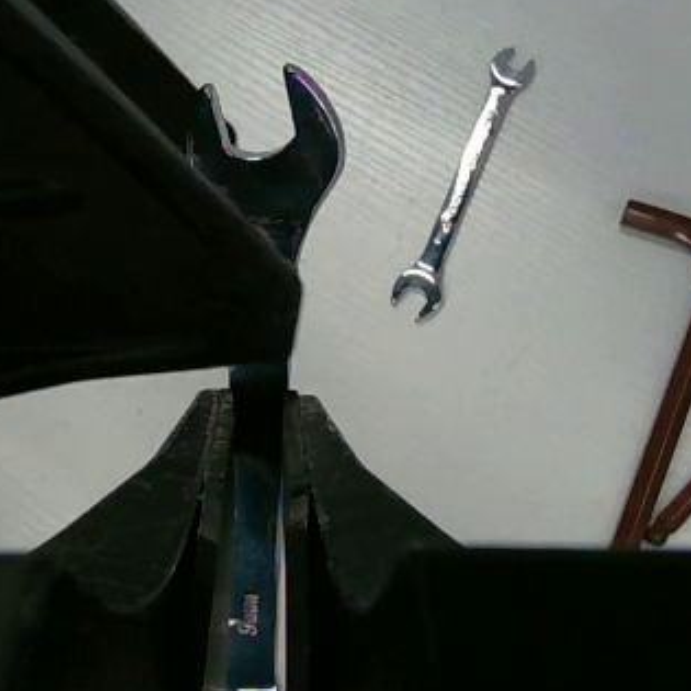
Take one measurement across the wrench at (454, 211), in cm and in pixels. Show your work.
Real span ≈ 10.4 cm
Endpoints: (419, 293), (517, 68)
Apparent span = √((517 − 419)² + (293 − 68)²) = 245 px
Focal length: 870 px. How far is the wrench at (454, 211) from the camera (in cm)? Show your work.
Distance from the camera = focal length × real span / apparent span = 870 × 10.4 / 245 = 36.9 cm
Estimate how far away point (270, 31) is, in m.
0.393
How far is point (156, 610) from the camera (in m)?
0.064
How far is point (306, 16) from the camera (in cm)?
39.0
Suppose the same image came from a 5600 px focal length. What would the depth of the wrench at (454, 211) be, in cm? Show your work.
Distance from the camera = focal length × real span / apparent span = 5600 × 10.4 / 245 = 237.7 cm
